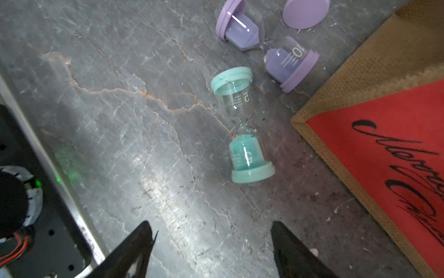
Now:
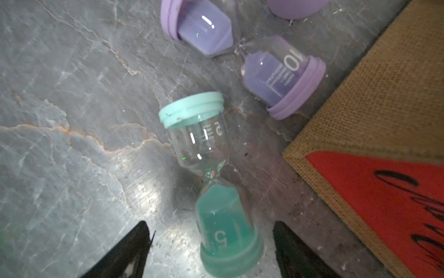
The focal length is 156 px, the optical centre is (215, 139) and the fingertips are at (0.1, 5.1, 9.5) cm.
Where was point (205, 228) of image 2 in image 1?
[237, 153]
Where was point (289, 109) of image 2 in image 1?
[294, 83]
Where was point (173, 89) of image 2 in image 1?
[215, 71]
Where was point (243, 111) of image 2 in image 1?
[263, 89]
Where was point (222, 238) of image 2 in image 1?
[249, 156]
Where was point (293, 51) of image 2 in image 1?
[298, 45]
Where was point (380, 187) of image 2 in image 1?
[357, 137]
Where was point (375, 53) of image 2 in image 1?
[359, 52]
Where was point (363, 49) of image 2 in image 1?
[352, 51]
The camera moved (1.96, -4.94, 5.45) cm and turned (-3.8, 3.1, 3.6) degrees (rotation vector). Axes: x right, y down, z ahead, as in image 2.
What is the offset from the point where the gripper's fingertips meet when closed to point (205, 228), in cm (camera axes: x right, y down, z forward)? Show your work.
Match in image 1: (237, 153)
Lens distortion: small
With the camera's turn undone = (237, 153) rotated by (3.8, -3.1, -3.6) degrees = (229, 141)
Parallax in y = 141 − 228 = -87 px
Pixels from centre = 141 − 139 = 2 px
Depth = (focal length × move down − pixels from centre × move ahead) / parallax = (156 × (-4.94) − 2 × 5.45) / (-87) = (-770.64 − 10.9) / (-87) = -781.54 / (-87) = 9.0 cm
Right of the camera ≈ -0.6 cm
Down from the camera ≈ 4.8 cm
Offset = (right, down, depth) − fingertips = (-0.6, 4.8, 9.0) − (0.1, 5.1, 9.5) = (-0.7, -0.3, -0.5) cm
Between the fingers? yes
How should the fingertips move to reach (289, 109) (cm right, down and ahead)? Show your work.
Match in image 1: (294, 83)
Lens distortion: small, but non-square pixels can throw off triangulation
Depth ≈ 9.8 cm
Right of the camera = (x − centre x) × depth / focal length = (289 − 215) × 9.8 / 156 = 4.6 cm
Down from the camera = (y − centre y) × depth / focal length = (109 − 139) × 9.8 / 156 = -1.9 cm
Offset = (right, down, depth) − fingertips = (4.6, -1.9, 9.8) − (0.1, 5.1, 9.5) = (4.5, -7.0, 0.3) cm
Between the fingers? no
